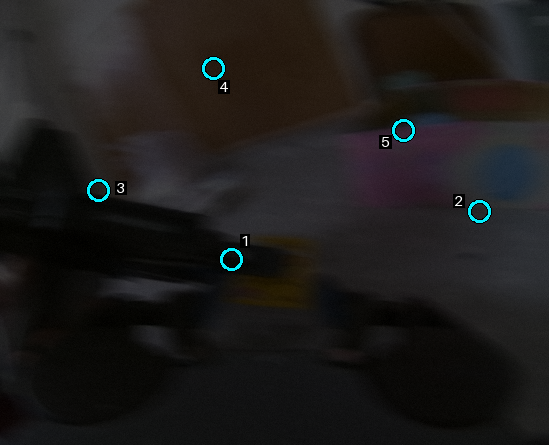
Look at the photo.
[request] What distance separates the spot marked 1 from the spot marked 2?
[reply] 18.7 centimeters
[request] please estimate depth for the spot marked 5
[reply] 16.8 centimeters
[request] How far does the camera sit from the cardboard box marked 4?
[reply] 49.4 centimeters
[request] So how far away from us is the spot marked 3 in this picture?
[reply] 79.3 centimeters
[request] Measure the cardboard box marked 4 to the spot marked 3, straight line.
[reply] 62.8 centimeters
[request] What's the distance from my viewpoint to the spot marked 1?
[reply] 13.0 centimeters
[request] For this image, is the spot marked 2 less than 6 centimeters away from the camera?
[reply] no
